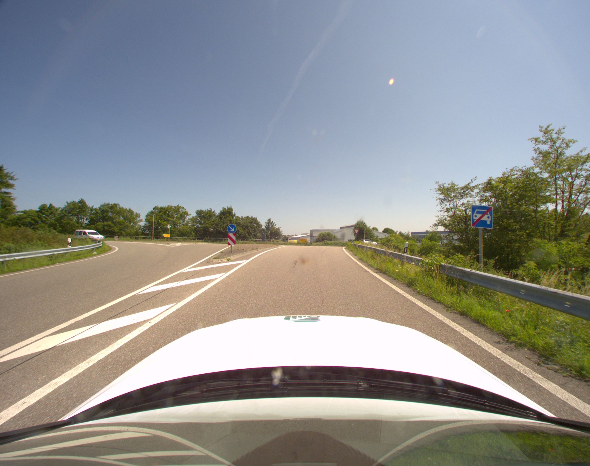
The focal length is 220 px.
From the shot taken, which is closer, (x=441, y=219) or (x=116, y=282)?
(x=116, y=282)

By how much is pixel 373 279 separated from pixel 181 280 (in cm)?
623

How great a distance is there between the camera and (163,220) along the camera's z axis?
171ft

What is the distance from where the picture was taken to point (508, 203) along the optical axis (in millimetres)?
9928

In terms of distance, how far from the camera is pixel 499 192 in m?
10.6

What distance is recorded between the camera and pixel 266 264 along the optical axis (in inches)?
415

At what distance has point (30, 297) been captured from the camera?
544 cm

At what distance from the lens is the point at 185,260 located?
39.3ft

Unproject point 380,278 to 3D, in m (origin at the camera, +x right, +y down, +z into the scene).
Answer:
(2.76, 1.57, 7.54)

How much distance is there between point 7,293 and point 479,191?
19190 millimetres

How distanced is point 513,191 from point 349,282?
942 centimetres

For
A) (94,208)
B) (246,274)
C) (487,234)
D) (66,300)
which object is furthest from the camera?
(94,208)

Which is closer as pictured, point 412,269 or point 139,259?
point 412,269

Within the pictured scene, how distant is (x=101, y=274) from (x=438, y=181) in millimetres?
17945

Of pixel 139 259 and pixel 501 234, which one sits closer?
pixel 501 234

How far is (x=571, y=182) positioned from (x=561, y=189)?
104cm

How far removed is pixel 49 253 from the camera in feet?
39.8

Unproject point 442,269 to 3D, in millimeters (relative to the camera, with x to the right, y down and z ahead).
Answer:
(4029, 1047, 6220)

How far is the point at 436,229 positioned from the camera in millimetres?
14661

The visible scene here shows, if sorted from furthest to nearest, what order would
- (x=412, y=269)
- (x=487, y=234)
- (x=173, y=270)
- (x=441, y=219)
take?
(x=441, y=219) > (x=487, y=234) > (x=173, y=270) > (x=412, y=269)

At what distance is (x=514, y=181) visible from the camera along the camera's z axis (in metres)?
9.48

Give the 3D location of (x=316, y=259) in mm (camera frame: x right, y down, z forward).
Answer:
(984, 1563, 12379)

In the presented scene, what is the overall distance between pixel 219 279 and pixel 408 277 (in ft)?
19.8
